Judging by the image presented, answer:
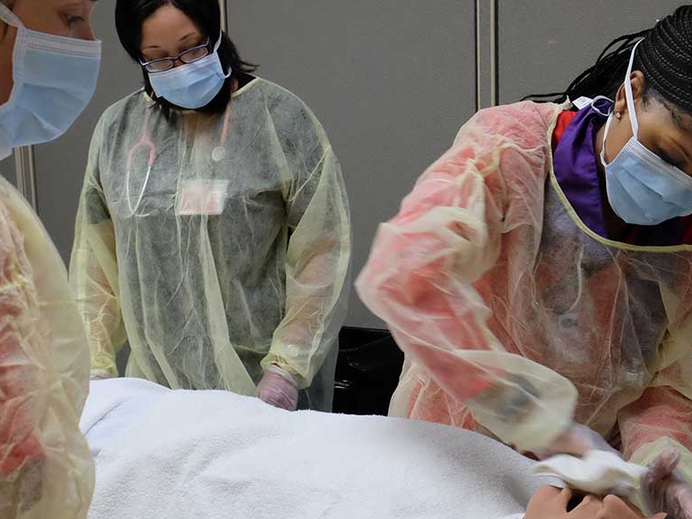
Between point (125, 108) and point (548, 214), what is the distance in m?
1.07

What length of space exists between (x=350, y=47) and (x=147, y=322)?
1352 mm

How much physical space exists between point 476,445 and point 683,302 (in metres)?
0.41

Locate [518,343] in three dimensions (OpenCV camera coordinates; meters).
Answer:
(0.26, 0.13, 1.38)

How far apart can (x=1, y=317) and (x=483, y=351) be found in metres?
0.62

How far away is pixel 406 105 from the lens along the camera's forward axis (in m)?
2.92

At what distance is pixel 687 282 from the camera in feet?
4.49

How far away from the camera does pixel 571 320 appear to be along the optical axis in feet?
4.48

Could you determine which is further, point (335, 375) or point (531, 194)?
point (335, 375)

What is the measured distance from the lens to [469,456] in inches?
48.5

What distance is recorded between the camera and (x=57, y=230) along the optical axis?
3348 mm

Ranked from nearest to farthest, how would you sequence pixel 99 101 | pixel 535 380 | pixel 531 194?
1. pixel 535 380
2. pixel 531 194
3. pixel 99 101

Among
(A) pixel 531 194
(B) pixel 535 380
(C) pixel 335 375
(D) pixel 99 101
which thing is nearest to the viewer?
(B) pixel 535 380

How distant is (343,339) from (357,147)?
63cm

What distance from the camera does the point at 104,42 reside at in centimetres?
309

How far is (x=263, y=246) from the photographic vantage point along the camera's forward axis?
195 cm

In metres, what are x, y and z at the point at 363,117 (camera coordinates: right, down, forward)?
(0.06, -0.46, 2.98)

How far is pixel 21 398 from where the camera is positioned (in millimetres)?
673

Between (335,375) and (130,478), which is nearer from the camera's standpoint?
(130,478)

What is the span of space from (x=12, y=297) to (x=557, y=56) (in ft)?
7.68

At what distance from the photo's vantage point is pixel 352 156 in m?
3.02

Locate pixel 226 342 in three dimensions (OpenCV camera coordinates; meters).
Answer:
(-0.25, 0.17, 1.92)

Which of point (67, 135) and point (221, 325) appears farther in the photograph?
point (67, 135)
